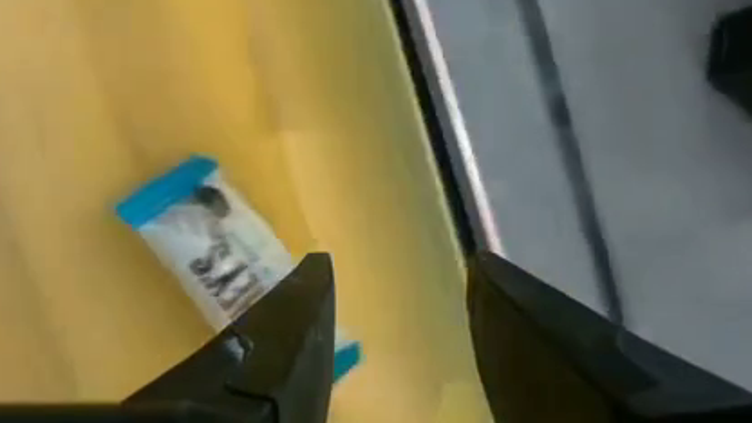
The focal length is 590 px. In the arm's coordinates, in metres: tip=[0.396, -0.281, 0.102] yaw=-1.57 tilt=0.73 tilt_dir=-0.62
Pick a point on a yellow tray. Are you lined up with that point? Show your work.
Yellow tray: at (71, 22)
Spot straight below the gripper: (253, 297)
Offset right in the image ≈ -0.063 m
Offset up in the image ≈ 0.081 m
Image right, in the arm's axes = (cos(yaw), sin(yaw)) = (cos(-1.57), sin(-1.57)) = (0.001, -1.000)
Image up, in the arm's axes = (-sin(yaw), cos(yaw)) = (1.000, 0.001)
Move = offset right × image right + offset up × image up = -0.063 × (0.001, -1.000) + 0.081 × (1.000, 0.001) = (0.081, 0.063) m
New position = tip + move = (0.396, -0.281) + (0.081, 0.063) = (0.477, -0.218) m
Distance to move = √(0.081² + 0.063²) = 0.103 m
Lined up (within 0.02 m)? 0.103 ≥ 0.02, so no
